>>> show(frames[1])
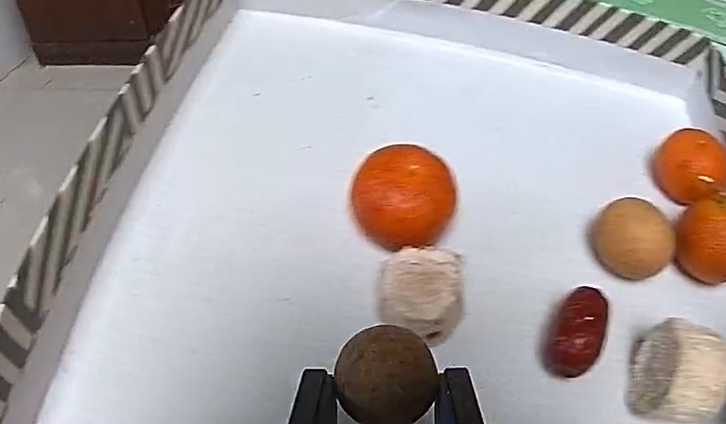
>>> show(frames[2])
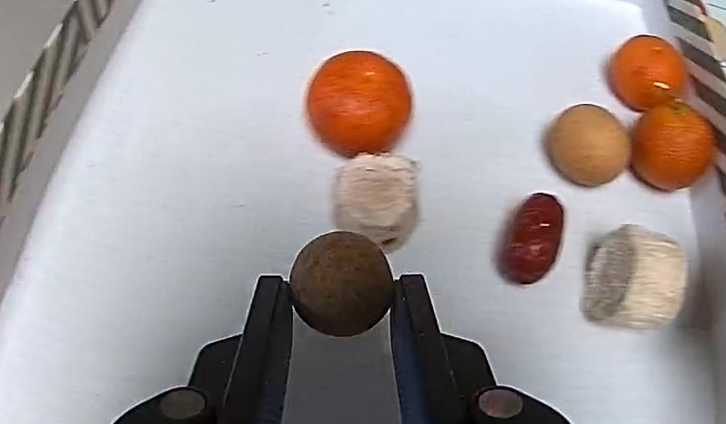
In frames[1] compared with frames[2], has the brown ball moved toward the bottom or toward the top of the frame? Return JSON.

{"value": "toward the bottom"}

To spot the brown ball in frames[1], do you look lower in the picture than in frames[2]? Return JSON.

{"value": "yes"}

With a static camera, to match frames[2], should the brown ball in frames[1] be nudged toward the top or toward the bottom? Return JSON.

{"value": "toward the top"}

